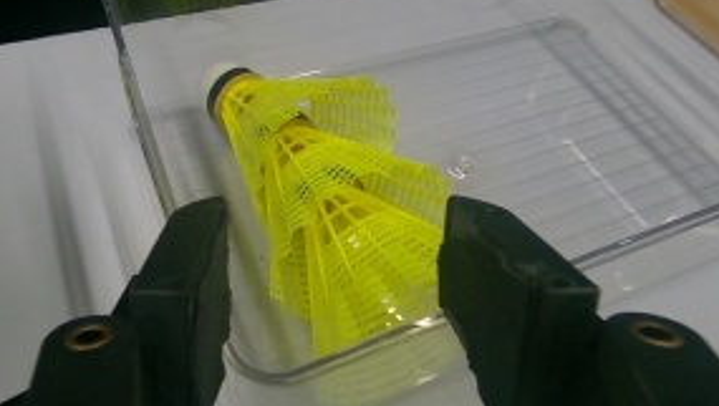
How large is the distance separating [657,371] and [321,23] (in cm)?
25.7

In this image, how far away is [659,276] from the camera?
0.227 meters

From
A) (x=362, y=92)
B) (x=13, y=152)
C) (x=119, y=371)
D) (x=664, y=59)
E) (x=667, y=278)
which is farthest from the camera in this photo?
(x=664, y=59)

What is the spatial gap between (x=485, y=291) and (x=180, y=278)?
0.150 feet

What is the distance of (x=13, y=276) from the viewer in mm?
182

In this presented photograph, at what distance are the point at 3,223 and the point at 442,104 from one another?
0.658ft

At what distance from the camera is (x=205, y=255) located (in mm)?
78

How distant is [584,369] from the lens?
0.078m

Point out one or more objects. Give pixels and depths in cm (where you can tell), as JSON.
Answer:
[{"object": "clear plastic tray", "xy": [563, 117]}, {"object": "yellow shuttlecock", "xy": [324, 192], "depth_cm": 16.5}]

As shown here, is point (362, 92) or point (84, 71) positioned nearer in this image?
point (362, 92)

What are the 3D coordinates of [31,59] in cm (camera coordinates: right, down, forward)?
(-15.6, -6.9, 24.2)

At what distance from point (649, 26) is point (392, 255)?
0.276 metres

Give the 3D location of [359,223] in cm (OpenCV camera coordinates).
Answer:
(-0.1, 0.6, 16.0)

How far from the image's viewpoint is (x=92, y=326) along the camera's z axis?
6.4 centimetres

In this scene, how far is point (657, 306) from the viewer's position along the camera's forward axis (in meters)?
0.227

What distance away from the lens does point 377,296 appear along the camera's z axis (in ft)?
0.491

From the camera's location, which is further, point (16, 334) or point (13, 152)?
point (13, 152)

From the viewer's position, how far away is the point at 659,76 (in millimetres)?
318
